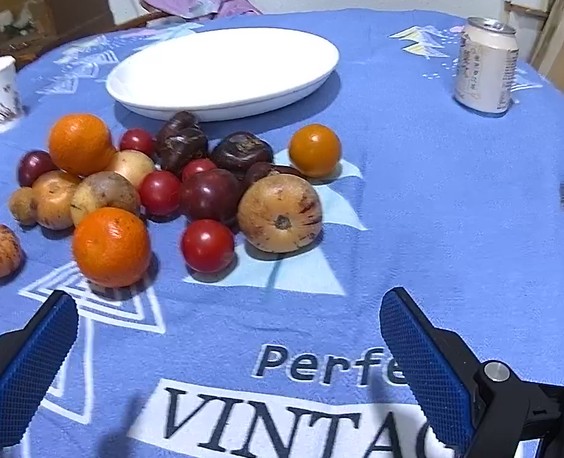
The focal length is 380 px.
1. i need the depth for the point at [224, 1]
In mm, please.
1049 mm.
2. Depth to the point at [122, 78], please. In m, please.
The camera is 0.384 m from the point at [122, 78].
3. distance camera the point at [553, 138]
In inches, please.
Roughly 11.7 in from the viewpoint.
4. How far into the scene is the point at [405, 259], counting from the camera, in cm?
Its depth is about 21.4 cm.
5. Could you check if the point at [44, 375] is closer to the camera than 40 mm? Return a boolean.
false
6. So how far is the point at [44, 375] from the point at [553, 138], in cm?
The distance is about 41.9 cm.
